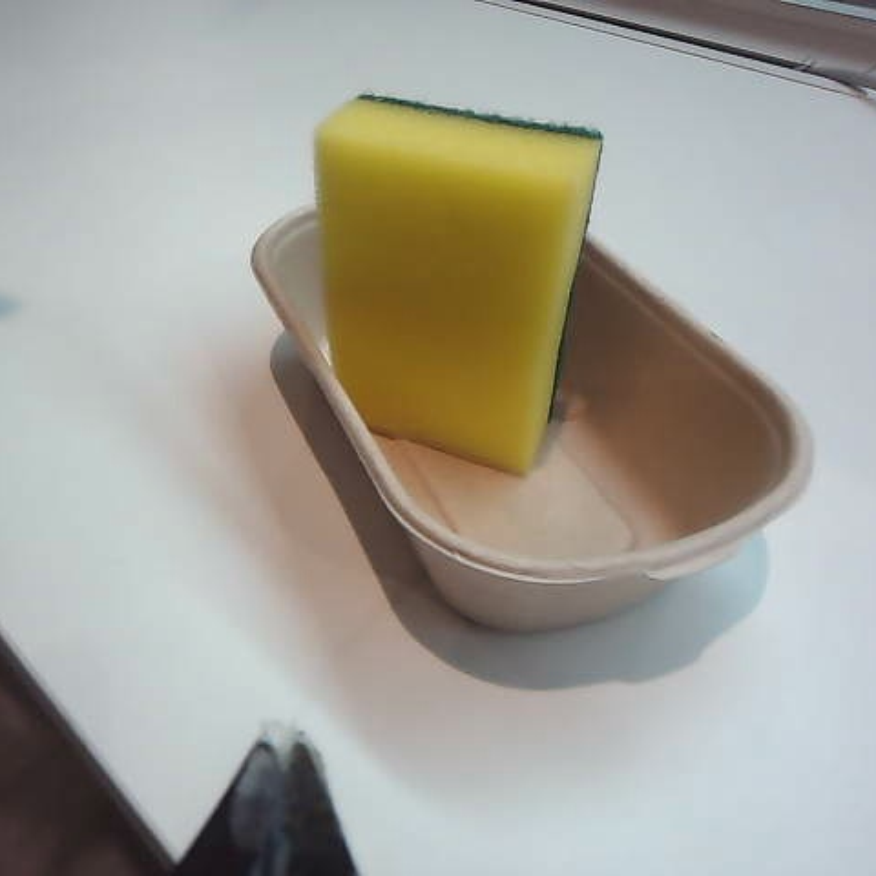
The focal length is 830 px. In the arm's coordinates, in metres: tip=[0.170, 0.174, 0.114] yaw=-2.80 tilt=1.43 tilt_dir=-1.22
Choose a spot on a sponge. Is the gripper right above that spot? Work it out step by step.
Sponge: pixel (455, 210)
Spot straight below the gripper: below the picture
Error right in the picture ≈ 0.031 m
Error up in the picture ≈ 0.148 m
Picture right, in the arm's axes = (cos(yaw), sin(yaw)) = (cos(-2.80), sin(-2.80)) = (-0.942, -0.335)
Picture up, in the arm's axes = (-sin(yaw), cos(yaw)) = (0.335, -0.942)
Move = error right · picture right + error up · picture up = 0.031 · (-0.942, -0.335) + 0.148 · (0.335, -0.942) = (0.020, -0.150) m
Goal = tip + move = (0.170, 0.174) + (0.020, -0.150) = (0.190, 0.024) m
Distance to move = √(0.020² + (-0.150)²) = 0.151 m
Lined up (within 0.02 m)? 0.151 ≥ 0.02, so no
